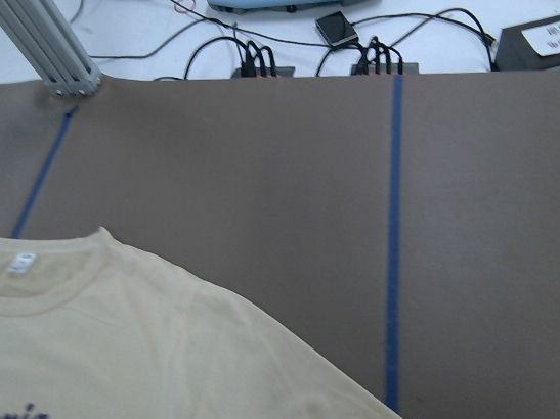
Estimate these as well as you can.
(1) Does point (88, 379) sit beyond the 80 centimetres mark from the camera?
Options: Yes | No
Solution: No
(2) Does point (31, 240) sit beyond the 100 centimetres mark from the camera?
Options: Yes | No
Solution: No
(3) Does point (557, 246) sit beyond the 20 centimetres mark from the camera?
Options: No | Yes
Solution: Yes
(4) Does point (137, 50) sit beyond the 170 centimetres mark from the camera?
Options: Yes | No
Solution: No
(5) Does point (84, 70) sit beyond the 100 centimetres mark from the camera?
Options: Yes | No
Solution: No
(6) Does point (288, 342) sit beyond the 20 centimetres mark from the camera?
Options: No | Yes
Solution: Yes
